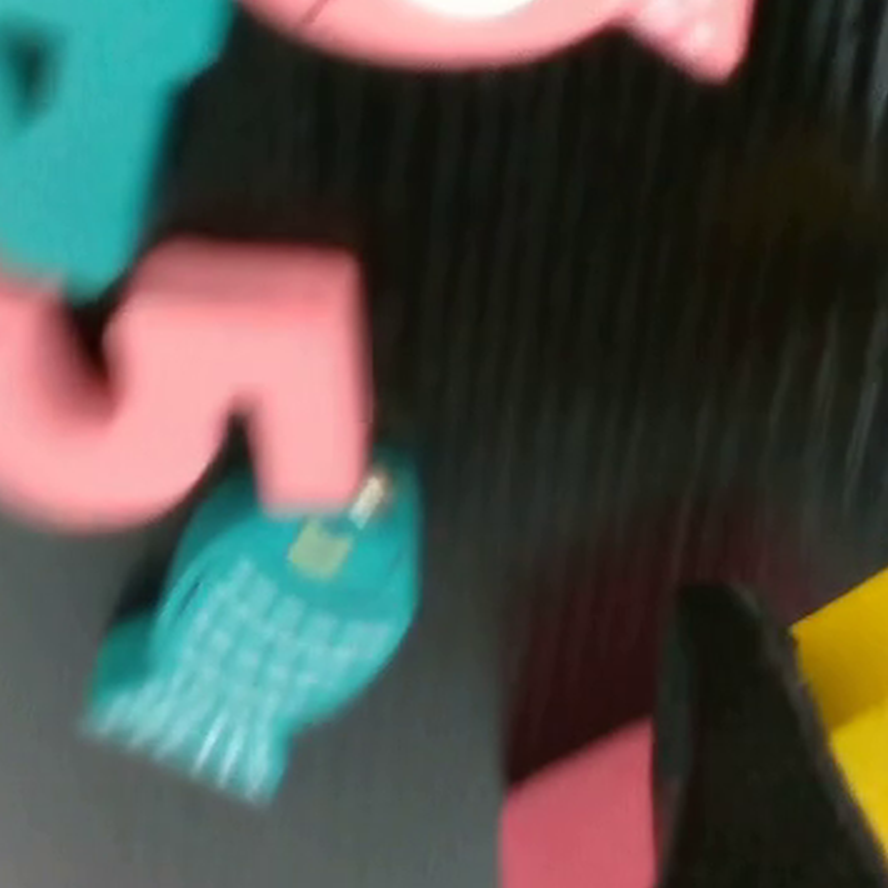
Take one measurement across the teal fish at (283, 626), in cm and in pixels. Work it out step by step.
Real span ~ 2.4 cm
Endpoints: (175, 548), (368, 687)
Span in the image = sqrt((368 - 175)**2 + (687 - 548)**2) = 238 px
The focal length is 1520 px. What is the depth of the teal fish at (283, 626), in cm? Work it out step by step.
Distance from the camera = focal length * real span / span in the image = 1520 * 2.4 / 238 = 15.3 cm
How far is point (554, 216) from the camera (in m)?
0.136
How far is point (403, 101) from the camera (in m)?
0.131
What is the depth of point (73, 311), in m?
0.141
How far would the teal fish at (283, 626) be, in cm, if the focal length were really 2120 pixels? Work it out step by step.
Distance from the camera = focal length * real span / span in the image = 2120 * 2.4 / 238 = 21.4 cm
